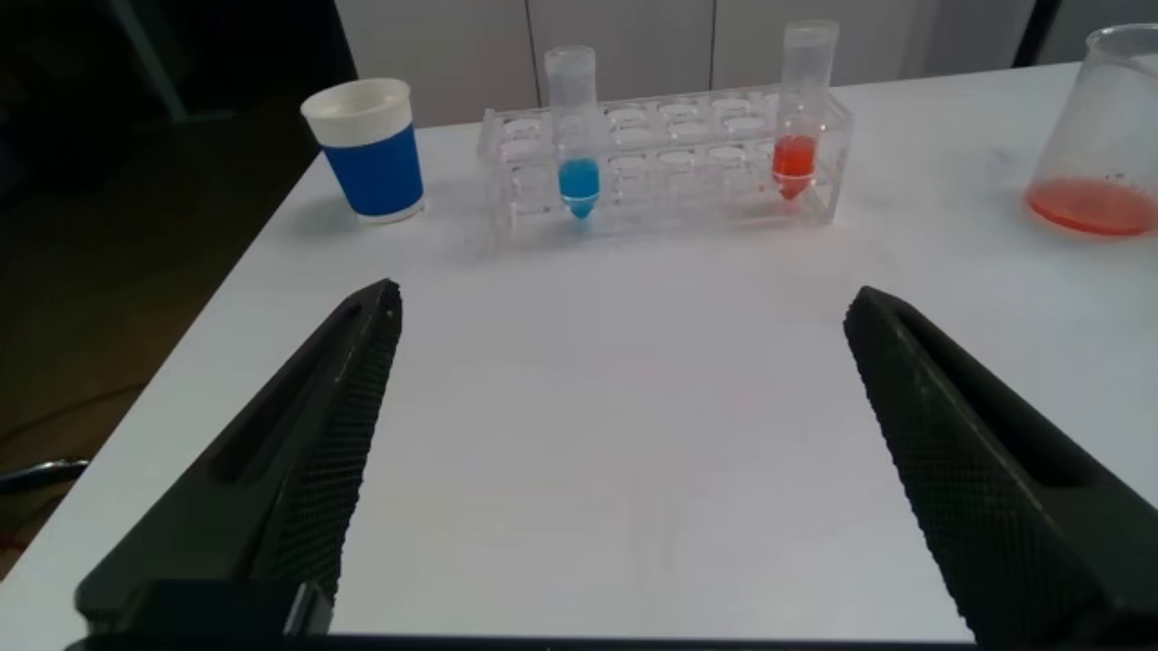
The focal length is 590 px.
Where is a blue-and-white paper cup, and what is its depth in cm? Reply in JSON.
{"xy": [359, 118], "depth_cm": 40.0}
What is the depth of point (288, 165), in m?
2.443
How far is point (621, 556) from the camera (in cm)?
23.7
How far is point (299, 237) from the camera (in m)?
0.462
